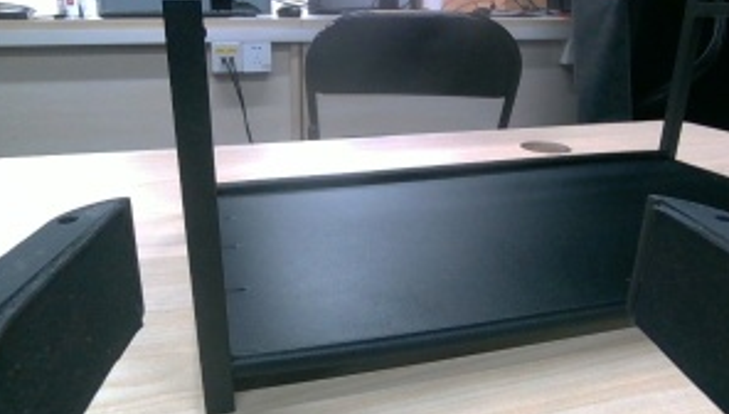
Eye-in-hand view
1. How far into the scene is pixel (631,395), counting from the camera? Reply in plain English.
The distance between the lens and pixel (631,395) is 22.9 centimetres.
2. Is pixel (171,336) farther from the camera than pixel (355,55), or is it the other way around? Reply in plain English.
Comparing pixel (171,336) with pixel (355,55), the object at greater depth is pixel (355,55).
3. Quick one: pixel (434,57) nearer the lens than pixel (97,67)? (yes/no)
yes
4. How far from the camera would you say pixel (23,144) is? Reply in plain English.
From where the picture was taken, pixel (23,144) is about 141.0 centimetres away.
